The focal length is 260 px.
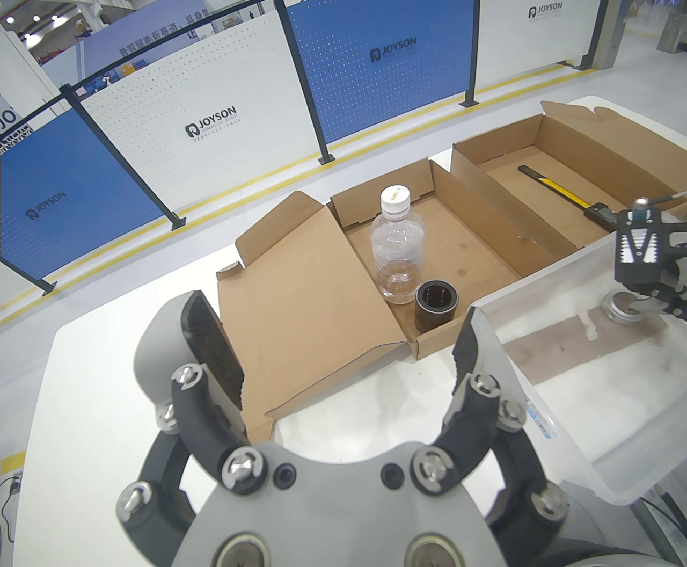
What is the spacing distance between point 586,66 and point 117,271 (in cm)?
474.4

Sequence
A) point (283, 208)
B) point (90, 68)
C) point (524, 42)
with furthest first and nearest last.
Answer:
point (524, 42) > point (90, 68) > point (283, 208)

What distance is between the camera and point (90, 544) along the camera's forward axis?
0.30 m

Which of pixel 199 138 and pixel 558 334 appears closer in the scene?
pixel 558 334

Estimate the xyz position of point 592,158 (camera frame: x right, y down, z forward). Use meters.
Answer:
(0.462, -0.248, 0.429)

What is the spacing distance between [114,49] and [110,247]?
1.56 meters

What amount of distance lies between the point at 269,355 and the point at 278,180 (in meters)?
2.19

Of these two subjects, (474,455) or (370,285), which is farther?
(370,285)

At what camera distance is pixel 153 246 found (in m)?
2.18

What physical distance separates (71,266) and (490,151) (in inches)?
133.29

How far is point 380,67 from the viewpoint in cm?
193.0

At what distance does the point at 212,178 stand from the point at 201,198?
0.749 ft

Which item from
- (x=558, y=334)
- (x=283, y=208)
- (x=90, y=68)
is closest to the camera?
(x=558, y=334)

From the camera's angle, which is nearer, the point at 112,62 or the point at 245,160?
the point at 112,62

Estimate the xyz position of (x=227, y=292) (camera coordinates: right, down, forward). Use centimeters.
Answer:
(-21.4, -0.4, 49.4)

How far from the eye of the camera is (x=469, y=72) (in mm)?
2099

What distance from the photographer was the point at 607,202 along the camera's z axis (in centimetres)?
41.4

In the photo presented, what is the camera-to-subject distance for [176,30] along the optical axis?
4.709ft

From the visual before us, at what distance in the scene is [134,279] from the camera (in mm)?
1986

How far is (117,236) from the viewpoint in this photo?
224.2 cm

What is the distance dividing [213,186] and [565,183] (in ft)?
8.00

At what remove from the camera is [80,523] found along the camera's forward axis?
319mm

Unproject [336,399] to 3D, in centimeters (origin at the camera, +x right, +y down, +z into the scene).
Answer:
(-0.2, 14.0, 34.4)
